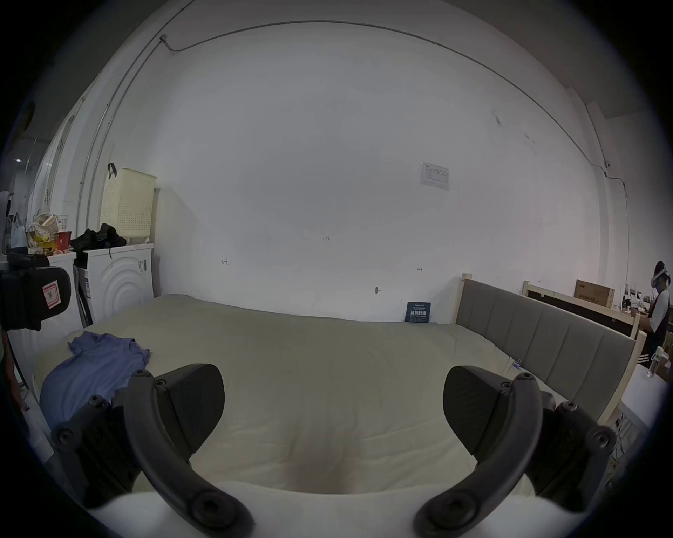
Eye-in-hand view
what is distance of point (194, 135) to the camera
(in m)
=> 1.015 metres
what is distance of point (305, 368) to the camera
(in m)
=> 0.625 metres
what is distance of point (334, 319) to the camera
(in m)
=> 1.144 metres
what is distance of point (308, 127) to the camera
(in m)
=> 1.056 metres
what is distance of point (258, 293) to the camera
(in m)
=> 1.175 metres
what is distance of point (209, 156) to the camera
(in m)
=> 1.050 metres
